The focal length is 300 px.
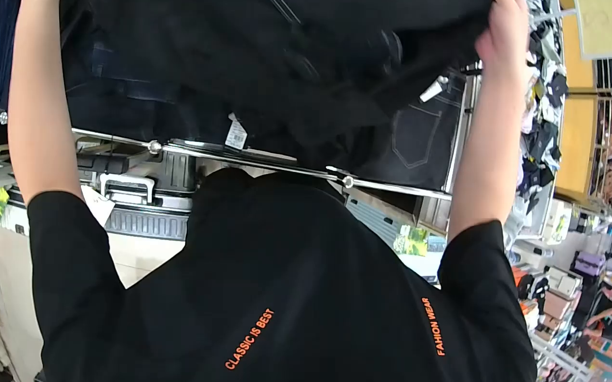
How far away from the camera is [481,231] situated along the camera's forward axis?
1.063 ft

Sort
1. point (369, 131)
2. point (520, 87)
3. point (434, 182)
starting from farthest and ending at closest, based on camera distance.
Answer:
point (434, 182) → point (369, 131) → point (520, 87)

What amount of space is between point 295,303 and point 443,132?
660 millimetres

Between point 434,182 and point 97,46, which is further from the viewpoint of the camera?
point 434,182

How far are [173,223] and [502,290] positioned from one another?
77.1 centimetres

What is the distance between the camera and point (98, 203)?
659mm

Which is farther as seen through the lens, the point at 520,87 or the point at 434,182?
the point at 434,182

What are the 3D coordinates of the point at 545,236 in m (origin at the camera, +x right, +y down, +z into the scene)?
(1.657, 0.356, 1.538)

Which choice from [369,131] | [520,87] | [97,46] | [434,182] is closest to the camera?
[520,87]

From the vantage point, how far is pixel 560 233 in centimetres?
157.8

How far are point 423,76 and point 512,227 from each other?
850 millimetres

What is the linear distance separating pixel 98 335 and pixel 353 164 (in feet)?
1.95

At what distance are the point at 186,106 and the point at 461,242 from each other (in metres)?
0.51

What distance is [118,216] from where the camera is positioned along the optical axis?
0.71m

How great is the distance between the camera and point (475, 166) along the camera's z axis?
0.34 metres

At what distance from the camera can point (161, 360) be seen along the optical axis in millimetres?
165

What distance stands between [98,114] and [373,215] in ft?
3.34

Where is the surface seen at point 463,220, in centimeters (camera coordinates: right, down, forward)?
(22.0, 4.5, 37.1)

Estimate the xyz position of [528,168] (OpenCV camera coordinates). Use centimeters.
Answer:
(82.2, -6.2, 86.6)

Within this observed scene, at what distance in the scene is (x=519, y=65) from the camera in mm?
245

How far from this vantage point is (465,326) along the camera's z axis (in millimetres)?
234

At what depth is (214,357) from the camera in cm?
18.1
